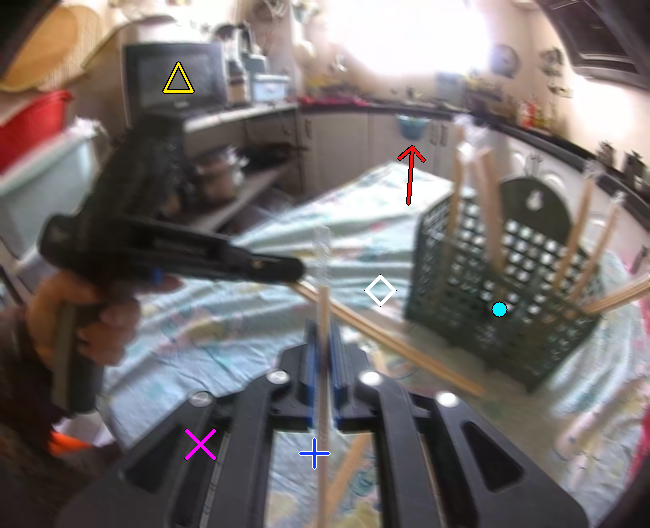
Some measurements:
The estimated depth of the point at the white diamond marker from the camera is 29.4 centimeters.
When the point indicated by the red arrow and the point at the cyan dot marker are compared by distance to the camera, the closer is the point at the cyan dot marker.
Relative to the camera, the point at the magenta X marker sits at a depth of 4.9 centimeters.
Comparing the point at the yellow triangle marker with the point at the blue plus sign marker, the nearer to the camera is the point at the blue plus sign marker.
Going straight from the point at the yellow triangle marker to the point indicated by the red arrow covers 126.5 centimeters.
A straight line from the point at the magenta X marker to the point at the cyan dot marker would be 22.5 centimeters long.
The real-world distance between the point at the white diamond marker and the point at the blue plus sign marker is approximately 19.8 centimeters.
